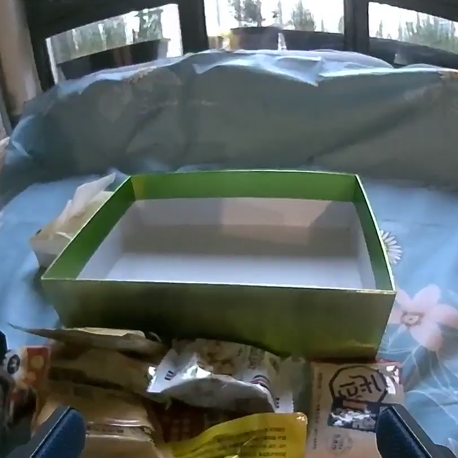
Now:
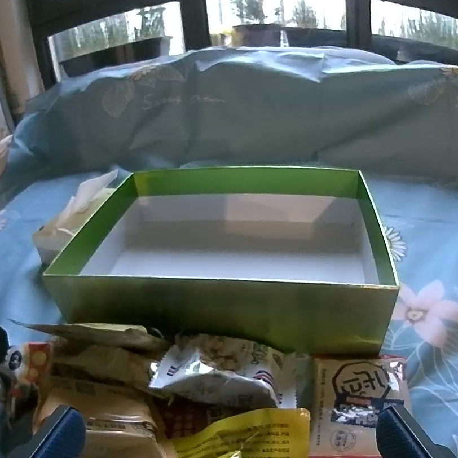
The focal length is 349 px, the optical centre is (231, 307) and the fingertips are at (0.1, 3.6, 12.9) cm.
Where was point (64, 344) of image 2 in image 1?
[61, 348]
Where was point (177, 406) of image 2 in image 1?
[174, 410]
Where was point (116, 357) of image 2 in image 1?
[115, 361]
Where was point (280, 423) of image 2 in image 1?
[276, 427]
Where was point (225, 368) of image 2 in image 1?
[222, 372]
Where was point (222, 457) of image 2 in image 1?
out of view
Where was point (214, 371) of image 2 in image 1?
[211, 376]
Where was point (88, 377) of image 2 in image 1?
[87, 380]
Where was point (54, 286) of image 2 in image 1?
[52, 290]
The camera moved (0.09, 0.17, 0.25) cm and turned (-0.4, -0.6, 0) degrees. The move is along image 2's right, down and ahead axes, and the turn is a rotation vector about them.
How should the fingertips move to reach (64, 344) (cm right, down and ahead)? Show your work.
In image 1: (61, 348)
Lens distortion: too large to triangulate
Depth by eye ≈ 23.0 cm
Right of the camera ≈ -12.1 cm
Down from the camera ≈ 2.7 cm
From the fingertips = (right, down, depth) - fingertips = (-12.1, 2.7, 23.0) - (0.1, 3.6, 12.9) = (-12.2, -0.9, 10.1) cm
Between the fingers? no
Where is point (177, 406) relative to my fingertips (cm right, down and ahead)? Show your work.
In image 1: (174, 410)
Lens distortion: small
Without the rotation = (174, 410) rotated by (0.4, 0.6, 0) degrees = (178, 407)
Shift in x = 178 - 177 = 1 px, too small to triangulate
Depth by eye ≈ 22.0 cm
Right of the camera ≈ -3.5 cm
Down from the camera ≈ 6.5 cm
From the fingertips = (right, down, depth) - fingertips = (-3.5, 6.5, 22.0) - (0.1, 3.6, 12.9) = (-3.6, 2.9, 9.1) cm
Between the fingers? no
